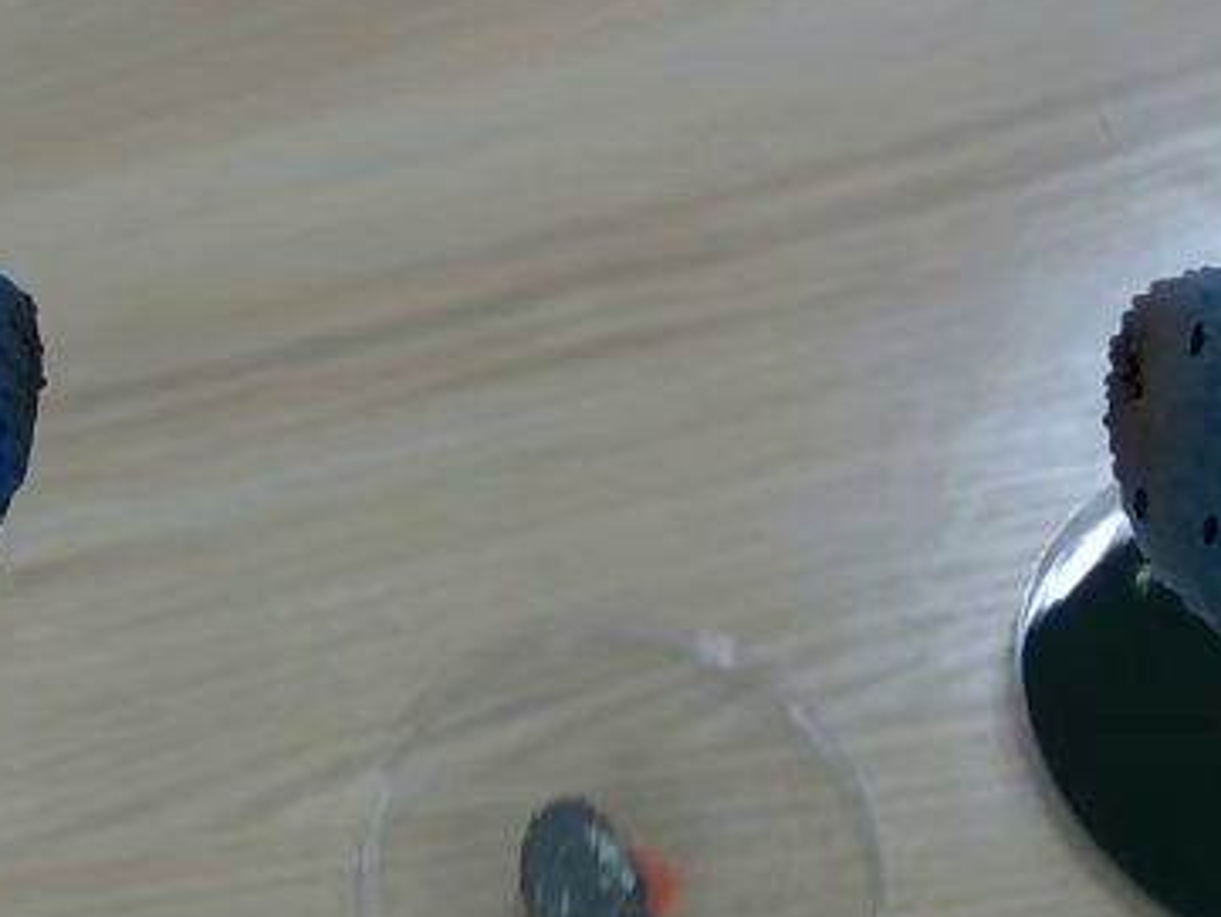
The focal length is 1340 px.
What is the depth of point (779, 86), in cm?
30.7
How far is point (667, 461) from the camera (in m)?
0.266
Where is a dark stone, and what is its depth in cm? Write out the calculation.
Location: (586, 898)
Endpoints: (522, 888), (647, 888)
Apparent size = 647 − 522 = 125 px
Actual size ≈ 2.0 cm
Depth = focal length × actual size ÷ apparent size = 1340 × 2.0 ÷ 125 = 21.4 cm
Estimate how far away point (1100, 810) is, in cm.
21.2
